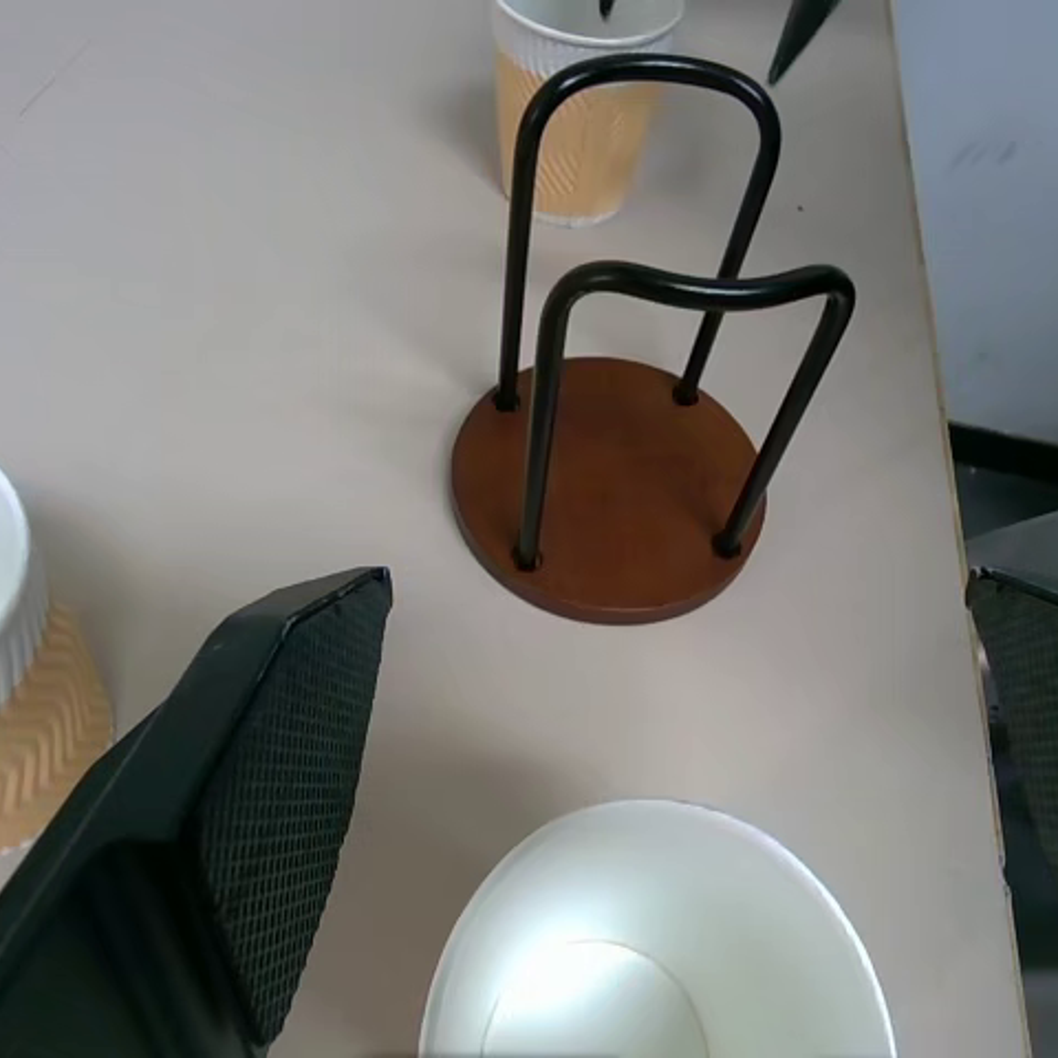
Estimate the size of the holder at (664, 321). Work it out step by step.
Real size ≈ 15.2 cm
Endpoints: (604, 622), (717, 65)
Apparent size = √((717 − 604)² + (622 − 65)²) = 568 px
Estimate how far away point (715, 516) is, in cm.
27.9
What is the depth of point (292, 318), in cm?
31.1
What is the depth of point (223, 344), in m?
0.30
